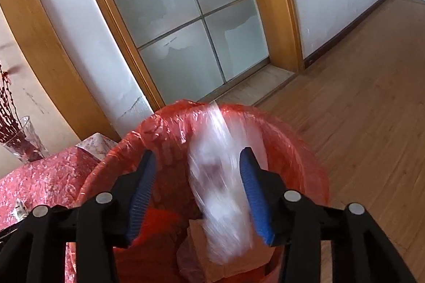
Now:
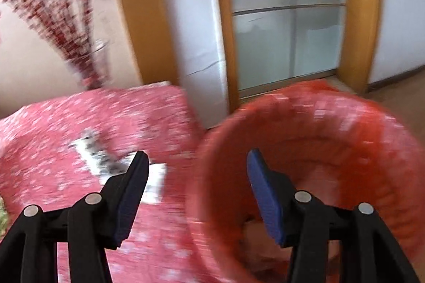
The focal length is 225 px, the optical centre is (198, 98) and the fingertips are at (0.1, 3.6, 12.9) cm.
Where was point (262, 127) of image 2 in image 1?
[130, 164]
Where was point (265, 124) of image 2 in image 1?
[132, 161]
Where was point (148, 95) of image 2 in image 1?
[55, 159]
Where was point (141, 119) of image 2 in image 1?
[48, 182]
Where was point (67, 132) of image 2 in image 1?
[9, 206]
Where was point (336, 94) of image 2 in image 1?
[194, 110]
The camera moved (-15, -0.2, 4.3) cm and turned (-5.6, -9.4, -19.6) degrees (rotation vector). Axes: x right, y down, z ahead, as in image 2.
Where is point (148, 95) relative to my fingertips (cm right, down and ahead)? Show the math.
Match in image 1: (55, 159)
Lens distortion: too large to triangulate
Estimated depth ≈ 35.2 cm
Right of the camera ≈ -8.0 cm
Down from the camera ≈ -0.4 cm
From the fingertips = (right, down, depth) − fingertips = (-8.0, -0.4, 35.2) − (0.1, 3.6, 12.9) = (-8.1, -4.0, 22.3) cm
Would the fingertips close on that exact spot? no
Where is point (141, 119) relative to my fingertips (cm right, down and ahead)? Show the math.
Match in image 1: (48, 182)
Lens distortion: too large to triangulate
Estimated depth ≈ 30.0 cm
Right of the camera ≈ -7.8 cm
Down from the camera ≈ 2.9 cm
From the fingertips = (right, down, depth) − fingertips = (-7.8, 2.9, 30.0) − (0.1, 3.6, 12.9) = (-7.9, -0.7, 17.1) cm
Would the fingertips close on that exact spot? no
